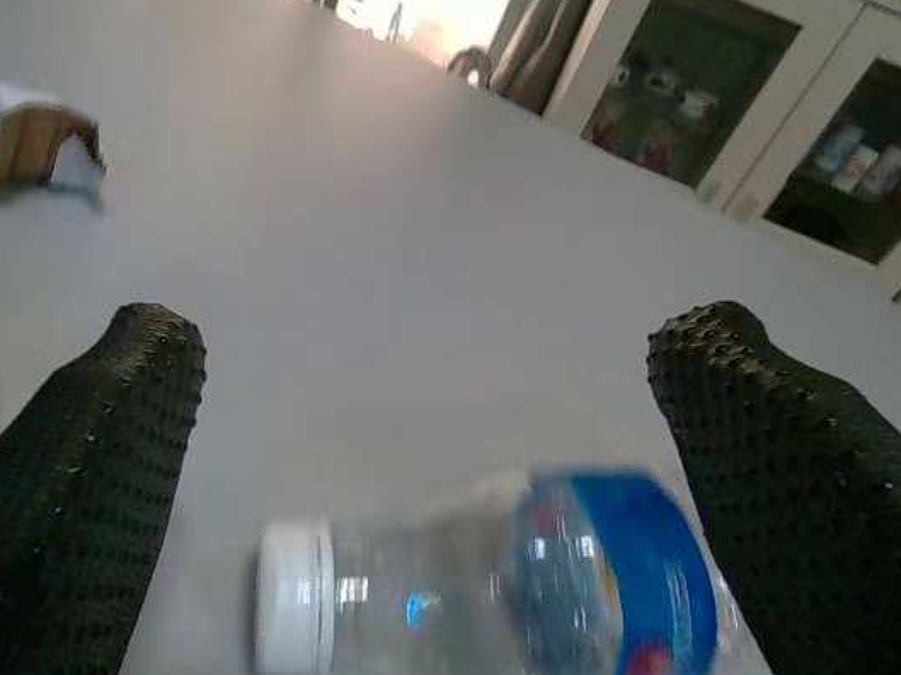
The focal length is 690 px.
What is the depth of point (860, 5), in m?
0.963
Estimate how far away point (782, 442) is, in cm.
7.3
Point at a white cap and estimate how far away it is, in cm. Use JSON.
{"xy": [295, 580], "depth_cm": 15.0}
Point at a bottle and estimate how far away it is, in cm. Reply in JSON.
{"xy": [564, 583], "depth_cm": 14.4}
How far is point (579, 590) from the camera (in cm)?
14.2
